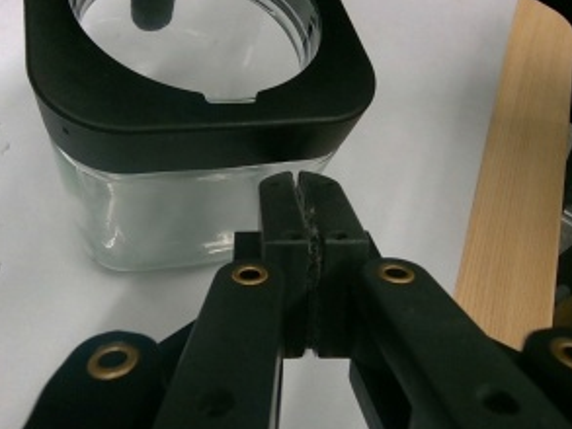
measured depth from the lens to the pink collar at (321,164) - No pink collar in this image
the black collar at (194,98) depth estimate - 8.2 cm
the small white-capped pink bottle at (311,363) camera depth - Not in frame
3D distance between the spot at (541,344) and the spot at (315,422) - 9.7 cm
